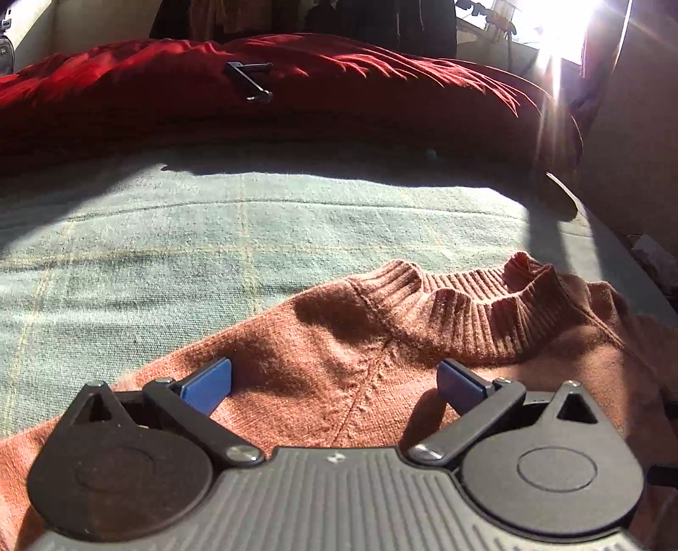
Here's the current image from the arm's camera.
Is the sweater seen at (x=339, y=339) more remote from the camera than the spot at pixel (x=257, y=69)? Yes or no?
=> No
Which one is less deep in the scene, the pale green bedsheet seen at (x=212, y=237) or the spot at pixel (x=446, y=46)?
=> The pale green bedsheet seen at (x=212, y=237)
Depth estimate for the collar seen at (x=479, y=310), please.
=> ~186 mm
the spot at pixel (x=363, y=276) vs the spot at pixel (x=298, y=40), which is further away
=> The spot at pixel (x=298, y=40)
